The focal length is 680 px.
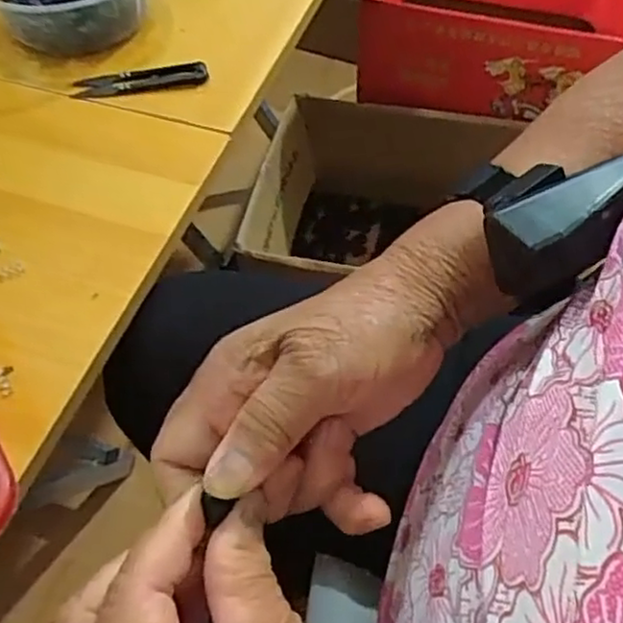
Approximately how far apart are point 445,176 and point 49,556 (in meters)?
0.739

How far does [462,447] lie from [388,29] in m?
0.686

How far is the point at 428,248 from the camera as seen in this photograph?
270mm

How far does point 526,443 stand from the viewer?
0.227m

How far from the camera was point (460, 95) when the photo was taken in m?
0.900

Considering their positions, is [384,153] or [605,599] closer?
[605,599]

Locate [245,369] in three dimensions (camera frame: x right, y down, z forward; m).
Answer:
(-0.024, 0.021, 0.254)

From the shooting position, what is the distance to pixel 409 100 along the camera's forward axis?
0.922 meters

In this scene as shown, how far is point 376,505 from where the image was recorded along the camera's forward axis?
263mm

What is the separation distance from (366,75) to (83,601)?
2.635 ft

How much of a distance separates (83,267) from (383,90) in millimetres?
603

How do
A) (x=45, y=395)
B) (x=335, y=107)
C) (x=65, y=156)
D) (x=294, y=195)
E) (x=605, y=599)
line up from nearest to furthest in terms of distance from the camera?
(x=605, y=599) → (x=45, y=395) → (x=65, y=156) → (x=335, y=107) → (x=294, y=195)

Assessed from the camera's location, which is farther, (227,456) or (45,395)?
(45,395)

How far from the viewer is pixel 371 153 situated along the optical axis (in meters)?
0.992

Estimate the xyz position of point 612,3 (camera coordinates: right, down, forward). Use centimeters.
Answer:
(54.7, -55.9, 117.6)

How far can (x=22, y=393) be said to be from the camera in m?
0.391

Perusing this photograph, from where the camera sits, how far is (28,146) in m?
0.493

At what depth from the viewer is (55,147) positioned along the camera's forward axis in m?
0.493

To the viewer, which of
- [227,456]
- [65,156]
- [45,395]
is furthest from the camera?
[65,156]

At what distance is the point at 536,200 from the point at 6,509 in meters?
0.238

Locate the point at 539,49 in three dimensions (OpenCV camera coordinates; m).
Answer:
(0.285, -0.328, 0.820)

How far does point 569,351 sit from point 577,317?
0.055 ft

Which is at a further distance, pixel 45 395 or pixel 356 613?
pixel 356 613
